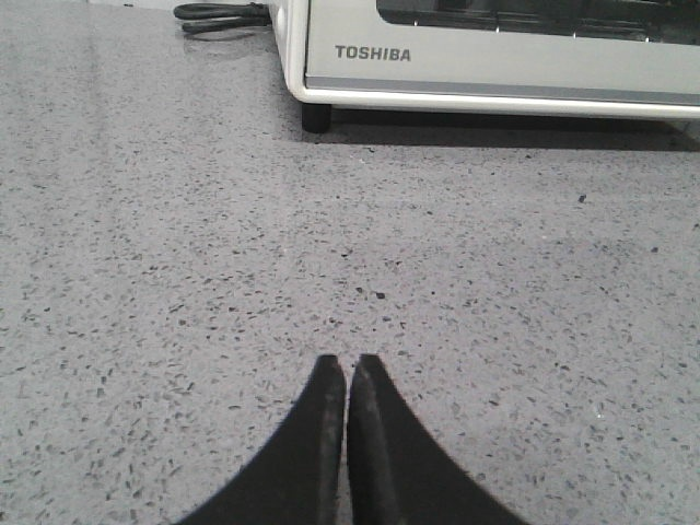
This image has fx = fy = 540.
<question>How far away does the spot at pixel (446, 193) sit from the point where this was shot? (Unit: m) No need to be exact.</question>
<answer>0.28 m from the camera.</answer>
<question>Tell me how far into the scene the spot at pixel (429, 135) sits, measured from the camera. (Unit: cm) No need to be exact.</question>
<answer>Somewhere near 33 cm.</answer>
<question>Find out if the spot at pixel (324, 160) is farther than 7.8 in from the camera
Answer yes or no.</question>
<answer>yes</answer>
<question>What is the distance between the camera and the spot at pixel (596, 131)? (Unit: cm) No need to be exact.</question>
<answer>It's 36 cm away.</answer>
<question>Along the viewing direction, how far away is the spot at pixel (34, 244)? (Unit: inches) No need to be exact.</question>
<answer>Looks like 8 in.</answer>
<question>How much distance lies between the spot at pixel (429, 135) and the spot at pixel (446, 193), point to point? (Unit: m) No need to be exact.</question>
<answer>They're about 0.07 m apart.</answer>
